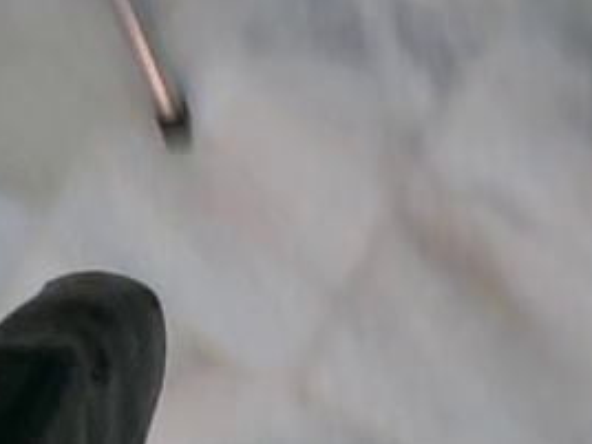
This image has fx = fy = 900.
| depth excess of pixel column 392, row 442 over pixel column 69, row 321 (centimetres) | 57.2 |
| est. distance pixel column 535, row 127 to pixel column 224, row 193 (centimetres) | 25.1 |
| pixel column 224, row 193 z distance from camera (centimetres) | 73.8 |
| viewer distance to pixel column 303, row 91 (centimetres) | 74.1 |
